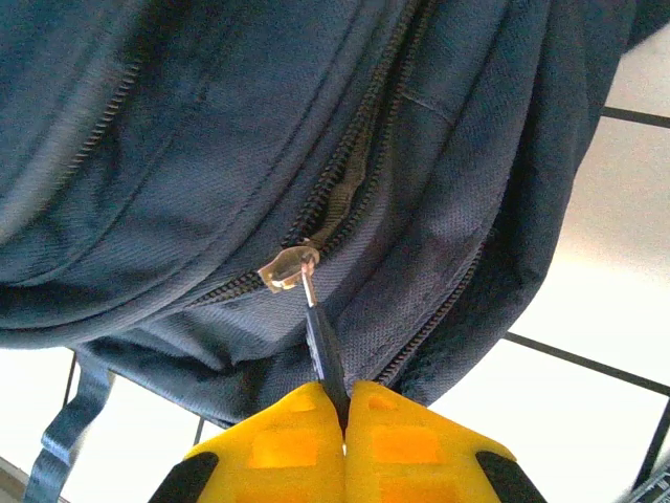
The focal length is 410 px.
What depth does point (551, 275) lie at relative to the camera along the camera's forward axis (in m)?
0.17

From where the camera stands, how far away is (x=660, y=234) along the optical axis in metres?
0.16

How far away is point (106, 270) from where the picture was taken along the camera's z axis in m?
0.10

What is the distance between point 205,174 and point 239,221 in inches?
0.54

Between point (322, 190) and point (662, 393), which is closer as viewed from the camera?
point (322, 190)

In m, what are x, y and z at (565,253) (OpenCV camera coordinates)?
(0.096, -0.001, 0.171)

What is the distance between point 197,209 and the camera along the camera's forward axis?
10.1cm

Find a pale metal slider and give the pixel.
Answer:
[285,267]

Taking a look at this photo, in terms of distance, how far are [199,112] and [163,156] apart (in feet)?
0.04

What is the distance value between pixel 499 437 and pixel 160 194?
0.560ft

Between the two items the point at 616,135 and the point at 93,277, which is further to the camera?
the point at 616,135

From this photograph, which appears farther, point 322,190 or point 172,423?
point 172,423

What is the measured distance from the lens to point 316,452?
65 millimetres

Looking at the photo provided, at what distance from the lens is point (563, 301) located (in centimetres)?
17.2

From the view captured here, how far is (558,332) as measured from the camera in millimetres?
173

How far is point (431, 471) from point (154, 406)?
227mm

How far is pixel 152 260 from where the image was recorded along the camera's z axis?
0.335 feet

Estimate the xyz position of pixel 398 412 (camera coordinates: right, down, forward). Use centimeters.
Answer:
(1.2, 2.9, 7.6)
